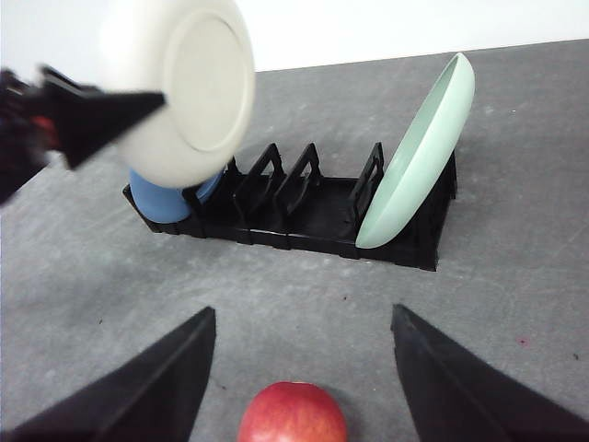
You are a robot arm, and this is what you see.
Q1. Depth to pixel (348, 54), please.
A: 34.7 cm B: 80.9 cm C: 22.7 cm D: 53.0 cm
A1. B

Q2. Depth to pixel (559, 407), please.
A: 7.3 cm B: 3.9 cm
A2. A

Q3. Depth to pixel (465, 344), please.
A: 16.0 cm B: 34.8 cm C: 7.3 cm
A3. B

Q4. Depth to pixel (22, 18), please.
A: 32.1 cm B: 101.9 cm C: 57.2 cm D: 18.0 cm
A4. B

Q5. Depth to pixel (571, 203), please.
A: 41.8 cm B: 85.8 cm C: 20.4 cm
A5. A

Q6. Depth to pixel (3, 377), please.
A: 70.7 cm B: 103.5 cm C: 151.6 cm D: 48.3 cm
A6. D

